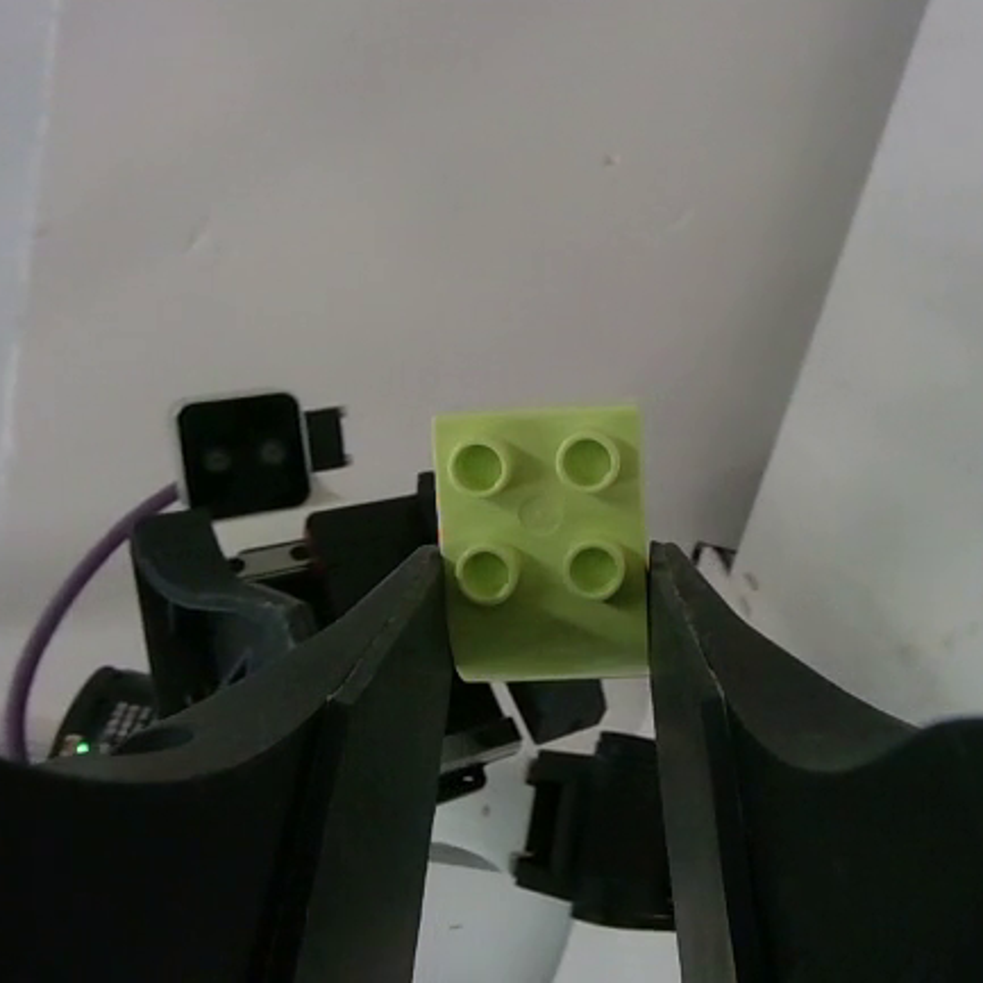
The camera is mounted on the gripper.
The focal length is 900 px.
Question: Range to the yellow-green block? A rough figure will do.
Answer: 135 mm.

Question: Does the yellow-green block surpass 20 mm in width? Yes or no?
Answer: Yes.

